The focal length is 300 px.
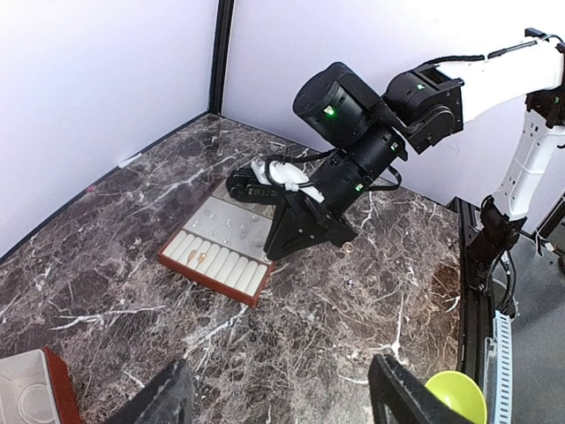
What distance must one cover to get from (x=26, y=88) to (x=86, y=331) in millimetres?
367

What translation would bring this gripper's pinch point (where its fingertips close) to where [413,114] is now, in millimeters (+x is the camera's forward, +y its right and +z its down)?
(175, 134, -151)

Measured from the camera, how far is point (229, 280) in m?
0.402

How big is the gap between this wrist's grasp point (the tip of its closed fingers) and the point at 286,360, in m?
0.291

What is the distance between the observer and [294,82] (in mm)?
728

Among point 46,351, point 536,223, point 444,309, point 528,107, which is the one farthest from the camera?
point 536,223

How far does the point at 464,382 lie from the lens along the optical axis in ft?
0.986

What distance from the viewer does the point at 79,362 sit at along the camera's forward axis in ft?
0.950

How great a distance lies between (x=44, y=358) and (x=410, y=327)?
486 mm

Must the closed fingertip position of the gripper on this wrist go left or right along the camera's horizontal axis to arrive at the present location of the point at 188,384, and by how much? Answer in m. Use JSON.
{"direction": "left", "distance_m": 0.032}

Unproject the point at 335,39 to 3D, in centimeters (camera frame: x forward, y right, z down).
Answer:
(62.0, 14.0, -40.6)

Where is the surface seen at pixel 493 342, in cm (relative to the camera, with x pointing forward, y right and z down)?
(38.8, 36.9, 21.8)

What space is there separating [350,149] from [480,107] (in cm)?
16.0

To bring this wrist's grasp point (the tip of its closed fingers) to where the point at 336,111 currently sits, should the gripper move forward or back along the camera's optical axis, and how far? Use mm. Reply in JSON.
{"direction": "forward", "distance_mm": 172}

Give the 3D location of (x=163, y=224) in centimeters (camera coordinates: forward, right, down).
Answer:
(48.0, -18.4, 1.9)

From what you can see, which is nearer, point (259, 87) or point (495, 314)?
point (495, 314)

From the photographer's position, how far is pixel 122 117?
55.5 centimetres

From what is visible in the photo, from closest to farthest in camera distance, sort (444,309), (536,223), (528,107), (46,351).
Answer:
(46,351), (528,107), (444,309), (536,223)

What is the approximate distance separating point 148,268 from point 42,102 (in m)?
0.322

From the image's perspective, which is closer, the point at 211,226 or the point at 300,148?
the point at 211,226

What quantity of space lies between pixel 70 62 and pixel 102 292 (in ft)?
1.224

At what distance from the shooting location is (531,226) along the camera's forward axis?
63.8 cm

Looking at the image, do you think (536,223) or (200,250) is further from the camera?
(536,223)

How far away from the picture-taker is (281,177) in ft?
0.951

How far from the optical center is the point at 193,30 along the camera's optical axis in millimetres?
624

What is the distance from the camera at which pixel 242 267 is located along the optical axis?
42.2 cm

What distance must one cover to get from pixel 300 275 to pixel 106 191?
1.271ft
